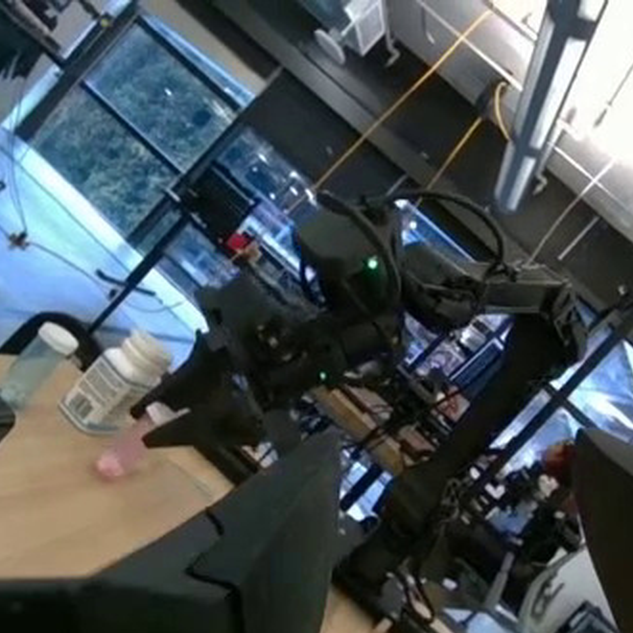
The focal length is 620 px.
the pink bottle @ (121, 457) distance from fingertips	0.43 meters
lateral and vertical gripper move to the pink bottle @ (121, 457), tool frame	0.22 meters left, 0.18 meters down
